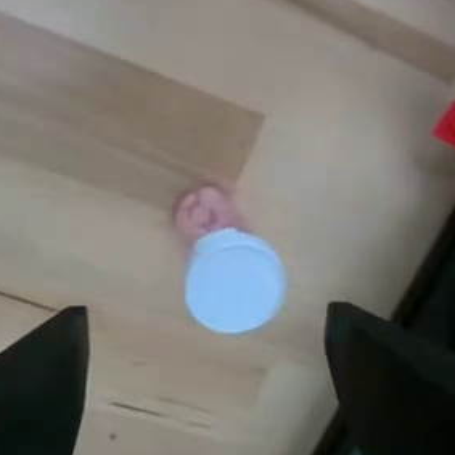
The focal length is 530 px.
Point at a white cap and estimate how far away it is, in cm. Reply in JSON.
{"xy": [233, 272], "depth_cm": 13.6}
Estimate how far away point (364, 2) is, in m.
0.168
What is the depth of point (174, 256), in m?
0.202
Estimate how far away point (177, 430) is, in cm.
23.3
